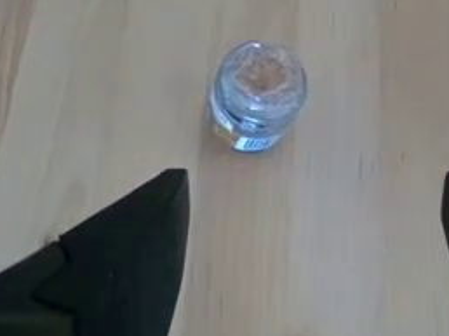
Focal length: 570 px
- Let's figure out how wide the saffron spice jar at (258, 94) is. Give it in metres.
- 0.04 m.
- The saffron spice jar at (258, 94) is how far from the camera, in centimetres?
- 24 cm.
